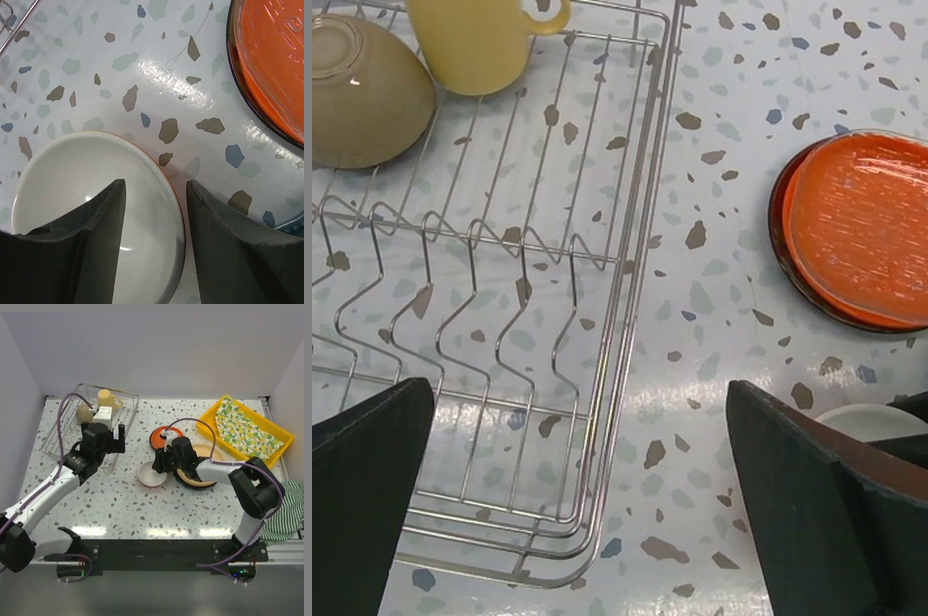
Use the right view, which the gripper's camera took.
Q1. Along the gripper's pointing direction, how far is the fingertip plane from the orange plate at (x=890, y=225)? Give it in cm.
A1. 20.7

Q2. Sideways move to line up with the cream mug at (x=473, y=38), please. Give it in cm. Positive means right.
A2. -7.9

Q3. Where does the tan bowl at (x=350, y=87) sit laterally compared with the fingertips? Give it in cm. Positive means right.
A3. -15.7

